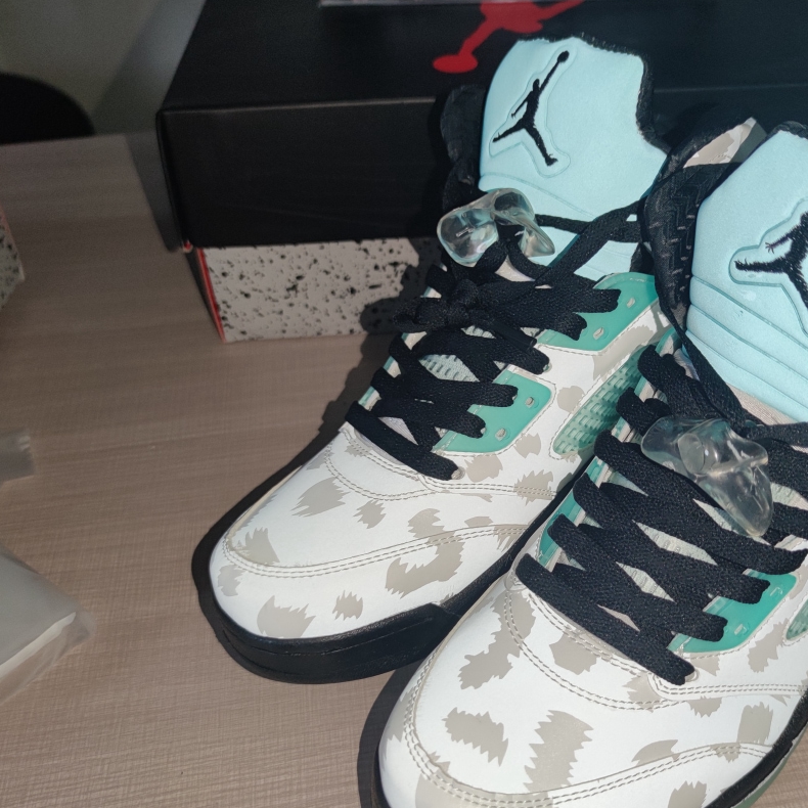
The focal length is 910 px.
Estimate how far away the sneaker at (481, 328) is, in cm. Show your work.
Edges: (632, 52), (283, 681)
Actual span across the line of sight ≈ 28.8 cm
Span in pixels = √((632 - 283)² + (681 - 52)²) = 719 px
Distance from the camera = focal length × actual span / span in pixels = 910 × 28.8 / 719 = 36.5 cm
